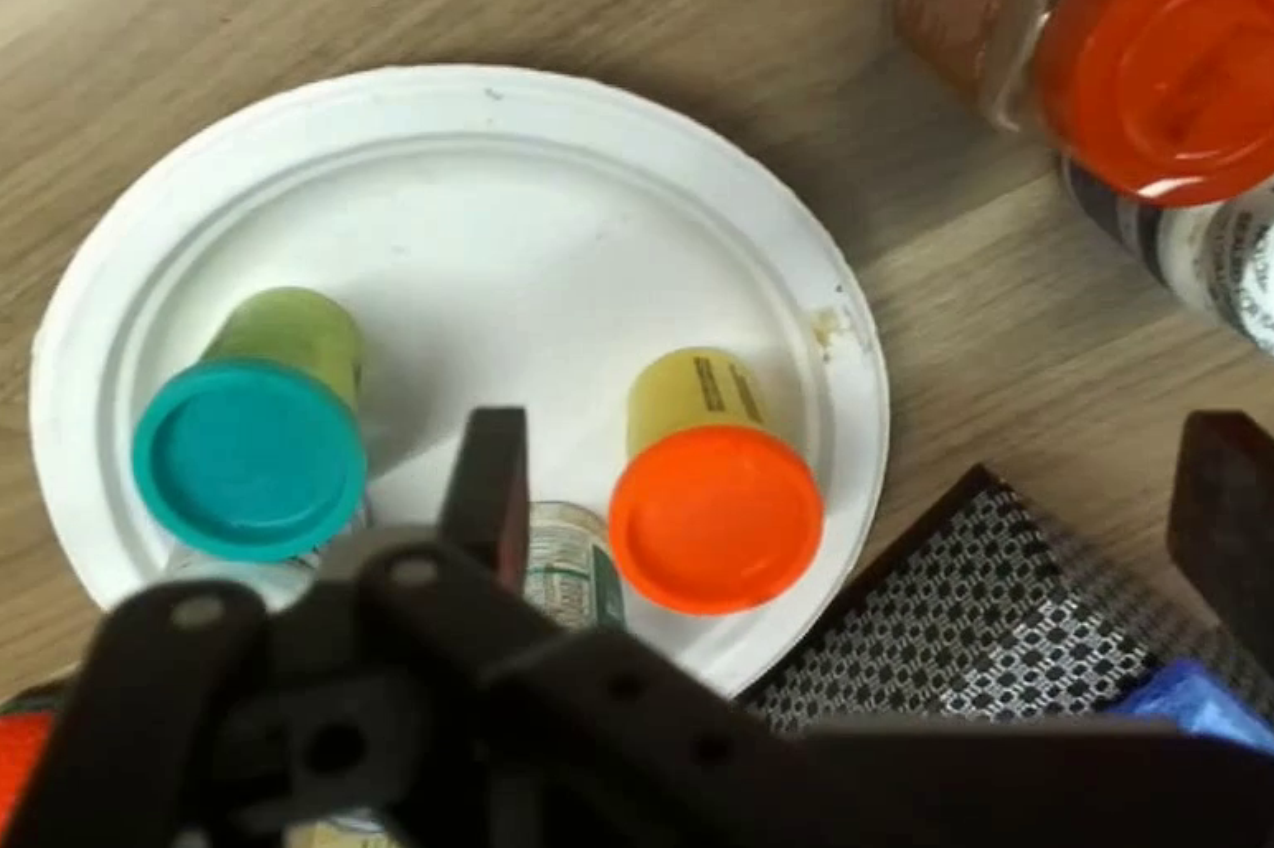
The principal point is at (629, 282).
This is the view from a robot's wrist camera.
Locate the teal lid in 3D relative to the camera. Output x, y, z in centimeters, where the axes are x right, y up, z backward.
(-8.6, -3.7, -27.2)
